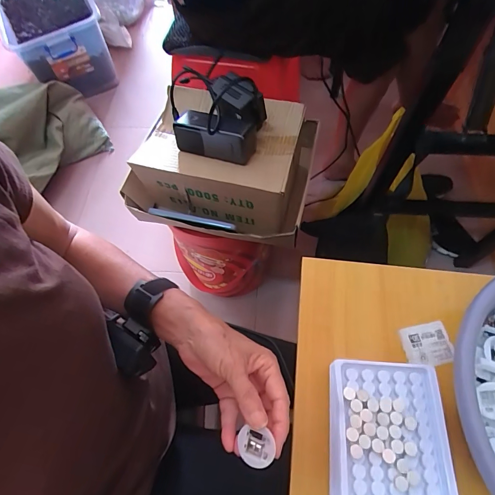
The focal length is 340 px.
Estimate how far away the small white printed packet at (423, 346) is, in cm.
40.9
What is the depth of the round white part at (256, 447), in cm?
27.8
